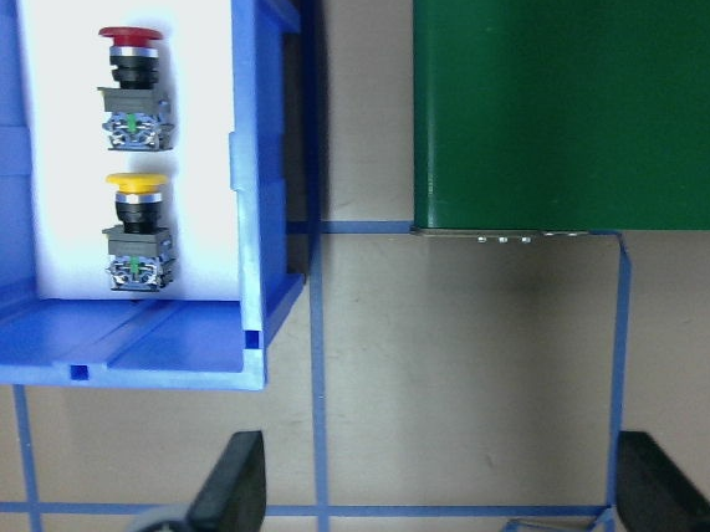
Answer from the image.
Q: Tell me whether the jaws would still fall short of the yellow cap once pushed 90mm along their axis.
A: yes
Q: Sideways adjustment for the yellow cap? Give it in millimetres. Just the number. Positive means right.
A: -188
